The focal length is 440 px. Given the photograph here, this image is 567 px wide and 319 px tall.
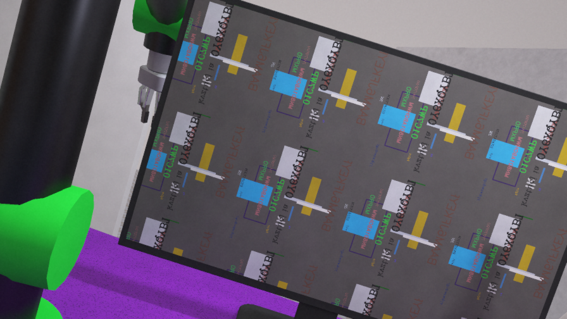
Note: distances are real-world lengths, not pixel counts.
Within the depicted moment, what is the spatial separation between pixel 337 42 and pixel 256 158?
0.192m

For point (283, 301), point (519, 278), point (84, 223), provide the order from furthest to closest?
1. point (283, 301)
2. point (519, 278)
3. point (84, 223)

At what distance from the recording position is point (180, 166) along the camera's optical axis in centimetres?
61.4

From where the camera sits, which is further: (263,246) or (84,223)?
(263,246)

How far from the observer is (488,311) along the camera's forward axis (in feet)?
2.029

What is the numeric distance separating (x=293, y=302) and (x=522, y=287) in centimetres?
37.3

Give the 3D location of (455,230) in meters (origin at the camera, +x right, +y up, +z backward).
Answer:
(0.238, -0.097, -0.611)

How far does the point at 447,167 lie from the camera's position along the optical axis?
60.4 centimetres

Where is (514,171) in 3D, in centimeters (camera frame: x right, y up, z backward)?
(31.4, -1.6, -60.2)

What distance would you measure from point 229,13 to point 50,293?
1.439ft

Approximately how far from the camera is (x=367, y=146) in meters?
0.605

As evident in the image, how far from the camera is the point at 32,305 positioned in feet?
1.425

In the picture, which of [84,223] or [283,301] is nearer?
[84,223]

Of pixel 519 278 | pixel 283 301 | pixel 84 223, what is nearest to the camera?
pixel 84 223

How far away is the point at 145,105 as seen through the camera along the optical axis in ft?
3.015

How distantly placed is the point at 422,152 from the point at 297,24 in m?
0.243

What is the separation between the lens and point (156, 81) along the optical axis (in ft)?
2.833

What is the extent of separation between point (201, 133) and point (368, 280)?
309 millimetres

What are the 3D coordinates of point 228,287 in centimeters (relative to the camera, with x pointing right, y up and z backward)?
(-9.6, -22.4, -78.0)

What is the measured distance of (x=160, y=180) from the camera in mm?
617

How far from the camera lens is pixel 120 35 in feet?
4.521

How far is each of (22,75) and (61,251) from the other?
163mm
